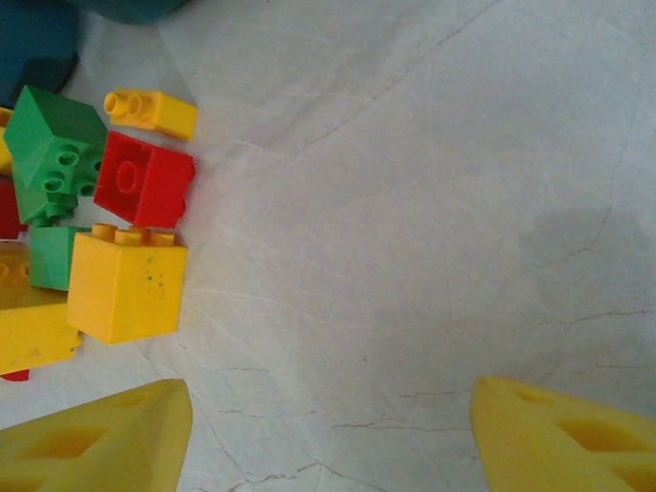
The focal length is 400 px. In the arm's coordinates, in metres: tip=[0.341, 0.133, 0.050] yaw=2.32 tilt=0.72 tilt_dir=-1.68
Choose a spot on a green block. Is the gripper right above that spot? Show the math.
Green block: at (56, 154)
Going straight down, the gripper lands at: (390, 365)
Offset right in the picture ≈ -0.142 m
Offset up in the picture ≈ 0.083 m
Picture right, in the arm's axes = (cos(yaw), sin(yaw)) = (cos(2.32), sin(2.32)) = (-0.681, 0.732)
Picture up, in the arm's axes = (-sin(yaw), cos(yaw)) = (-0.732, -0.681)
Move = offset right × picture right + offset up × picture up = -0.142 × (-0.681, 0.732) + 0.083 × (-0.732, -0.681) = (0.036, -0.160) m
Goal = tip + move = (0.341, 0.133) + (0.036, -0.160) = (0.377, -0.027) m
Distance to move = √(0.036² + (-0.160)²) = 0.164 m
Lined up (within 0.02 m)? 0.164 ≥ 0.02, so no
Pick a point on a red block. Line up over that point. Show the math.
Red block: at (145, 179)
Going straight down, the gripper lands at: (390, 365)
Offset right in the picture ≈ -0.086 m
Offset up in the picture ≈ 0.065 m
Picture right, in the arm's axes = (cos(yaw), sin(yaw)) = (cos(2.32), sin(2.32)) = (-0.681, 0.732)
Picture up, in the arm's axes = (-sin(yaw), cos(yaw)) = (-0.732, -0.681)
Move = offset right × picture right + offset up × picture up = -0.086 × (-0.681, 0.732) + 0.065 × (-0.732, -0.681) = (0.011, -0.107) m
Goal = tip + move = (0.341, 0.133) + (0.011, -0.107) = (0.352, 0.026) m
Distance to move = √(0.011² + (-0.107)²) = 0.108 m
Lined up already (within 0.02 m)? 0.108 ≥ 0.02, so no
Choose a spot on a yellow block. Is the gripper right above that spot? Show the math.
Yellow block: at (126, 282)
Going straight down, the gripper lands at: (390, 365)
Offset right in the picture ≈ -0.094 m
Offset up in the picture ≈ 0.026 m
Picture right, in the arm's axes = (cos(yaw), sin(yaw)) = (cos(2.32), sin(2.32)) = (-0.681, 0.732)
Picture up, in the arm's axes = (-sin(yaw), cos(yaw)) = (-0.732, -0.681)
Move = offset right × picture right + offset up × picture up = -0.094 × (-0.681, 0.732) + 0.026 × (-0.732, -0.681) = (0.045, -0.087) m
Goal = tip + move = (0.341, 0.133) + (0.045, -0.087) = (0.386, 0.046) m
Distance to move = √(0.045² + (-0.087)²) = 0.098 m
Lined up (within 0.02 m)? 0.098 ≥ 0.02, so no
